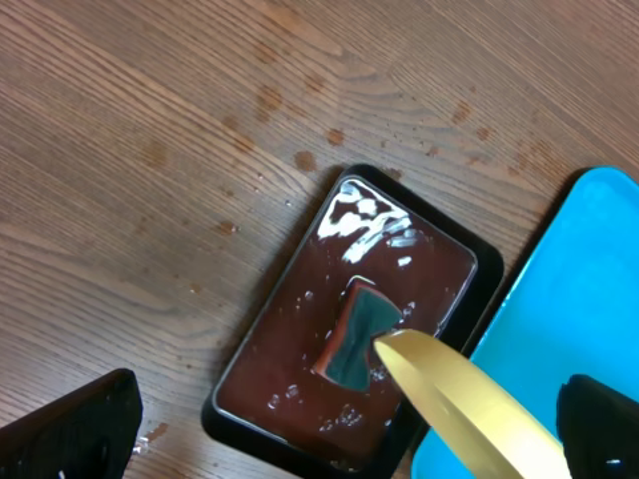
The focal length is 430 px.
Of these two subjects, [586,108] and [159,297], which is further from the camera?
[586,108]

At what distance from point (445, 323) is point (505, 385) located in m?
0.103

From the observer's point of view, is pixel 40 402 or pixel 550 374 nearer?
pixel 40 402

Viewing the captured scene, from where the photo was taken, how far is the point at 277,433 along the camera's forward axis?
41.4 centimetres

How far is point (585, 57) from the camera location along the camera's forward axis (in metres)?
0.458

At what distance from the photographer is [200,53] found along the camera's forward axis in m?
0.389

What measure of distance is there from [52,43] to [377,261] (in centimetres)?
33.5

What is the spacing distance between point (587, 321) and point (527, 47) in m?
0.312

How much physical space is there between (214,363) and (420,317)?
20.3cm

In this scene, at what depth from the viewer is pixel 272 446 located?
410 mm

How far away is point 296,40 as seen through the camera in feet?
1.322

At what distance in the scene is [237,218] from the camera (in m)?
0.401

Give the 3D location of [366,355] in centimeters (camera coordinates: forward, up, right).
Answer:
(41.0, -11.1, 4.6)

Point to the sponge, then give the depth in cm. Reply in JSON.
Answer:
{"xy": [356, 338], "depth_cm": 40.4}

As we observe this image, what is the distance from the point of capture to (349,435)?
0.426 meters

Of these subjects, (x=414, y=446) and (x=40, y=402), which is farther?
(x=414, y=446)

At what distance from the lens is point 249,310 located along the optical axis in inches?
16.00

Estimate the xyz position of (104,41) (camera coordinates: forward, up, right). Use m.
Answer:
(0.375, 0.166, -0.180)
